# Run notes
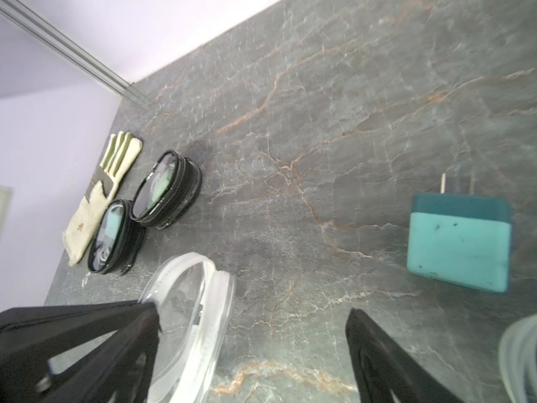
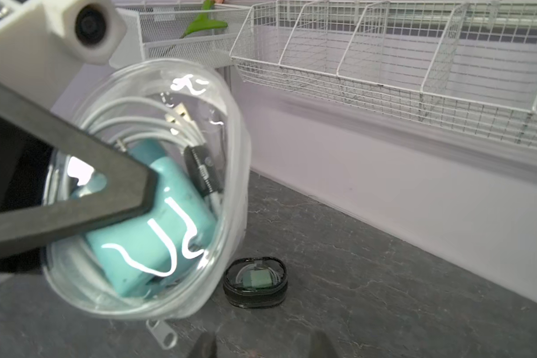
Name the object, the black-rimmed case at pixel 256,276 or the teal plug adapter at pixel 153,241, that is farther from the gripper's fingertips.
The black-rimmed case.
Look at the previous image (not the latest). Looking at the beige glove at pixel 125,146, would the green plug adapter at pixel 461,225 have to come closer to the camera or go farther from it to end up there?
Farther.
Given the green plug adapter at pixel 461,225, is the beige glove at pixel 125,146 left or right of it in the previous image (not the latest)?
Left.
